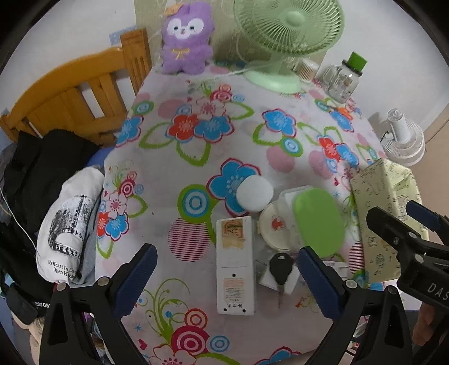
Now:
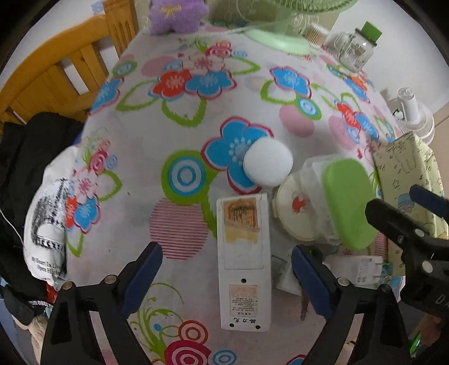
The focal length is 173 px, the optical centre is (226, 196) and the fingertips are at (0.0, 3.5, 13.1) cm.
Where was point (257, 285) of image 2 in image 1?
[243, 278]
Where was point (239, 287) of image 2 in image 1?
[230, 280]
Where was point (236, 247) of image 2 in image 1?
[228, 252]
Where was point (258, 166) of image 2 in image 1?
[246, 197]
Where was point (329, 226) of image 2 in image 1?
[298, 240]
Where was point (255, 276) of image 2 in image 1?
[241, 272]
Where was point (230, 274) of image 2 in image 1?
[224, 271]
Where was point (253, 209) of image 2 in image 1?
[241, 226]
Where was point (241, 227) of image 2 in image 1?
[233, 239]
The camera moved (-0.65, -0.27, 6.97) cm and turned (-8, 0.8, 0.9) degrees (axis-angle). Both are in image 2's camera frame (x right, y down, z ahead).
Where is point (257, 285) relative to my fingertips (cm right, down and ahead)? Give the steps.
In image 1: (243, 278)
Lens distortion: large, but it mostly cancels out here
Corrected for the turn = (243, 278) rotated by (8, -0.8, -0.9) degrees = (241, 250)
Shift in y = 250 - 285 = -35 px
Pixels from centre = 250 - 196 = 54 px
Depth = (focal length × move down - pixels from centre × move ahead) / shift = (173 × (-0.27) - 54 × 6.97) / (-35) = (-46.71 - 376.38) / (-35) = -423.09 / (-35) = 12.1 cm
Right of the camera ≈ 2.4 cm
Down from the camera ≈ 7.0 cm
From the fingertips = (right, down, depth) - fingertips = (2.4, 7.0, 12.1) - (0.0, 3.5, 13.1) = (2.4, 3.5, -1.0) cm
Between the fingers? no
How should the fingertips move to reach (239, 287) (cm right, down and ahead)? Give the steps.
In image 1: (230, 280)
Lens distortion: large, but it mostly cancels out here
Corrected for the turn = (230, 280) rotated by (8, -0.8, -0.9) degrees = (228, 252)
Shift in y = 252 - 287 = -35 px
Pixels from centre = 252 - 196 = 56 px
Depth = (focal length × move down - pixels from centre × move ahead) / shift = (173 × (-0.27) - 56 × 6.97) / (-35) = (-46.71 - 390.32) / (-35) = -437.03 / (-35) = 12.5 cm
Right of the camera ≈ 1.0 cm
Down from the camera ≈ 7.4 cm
From the fingertips = (right, down, depth) - fingertips = (1.0, 7.4, 12.5) - (0.0, 3.5, 13.1) = (1.0, 3.9, -0.6) cm
Between the fingers? no
